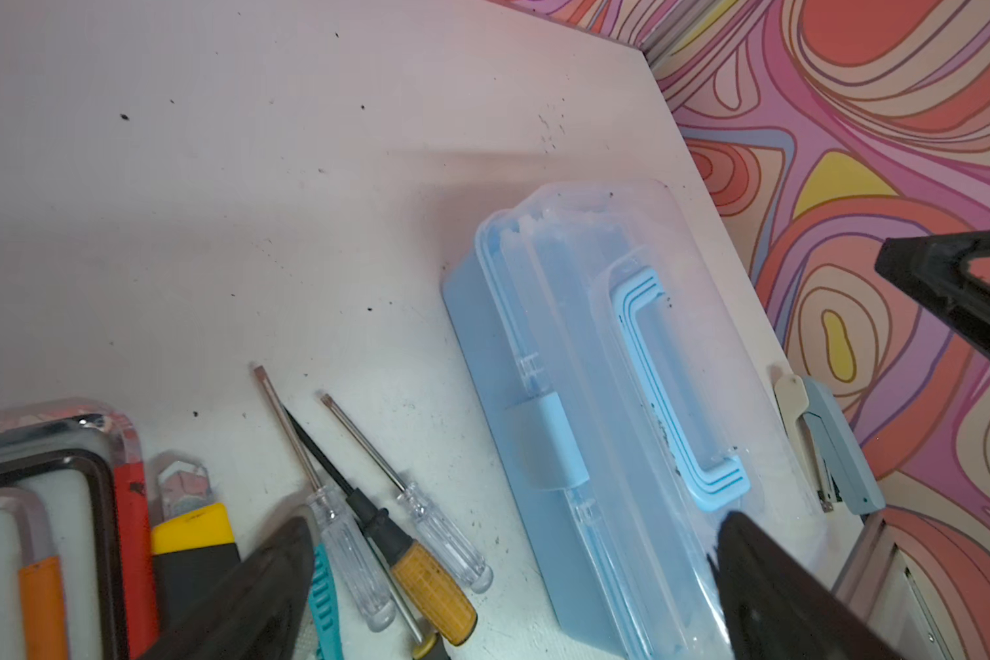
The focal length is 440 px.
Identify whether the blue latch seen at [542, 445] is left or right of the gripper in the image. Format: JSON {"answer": "right"}
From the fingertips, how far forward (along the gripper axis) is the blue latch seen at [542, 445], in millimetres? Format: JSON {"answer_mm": 127}
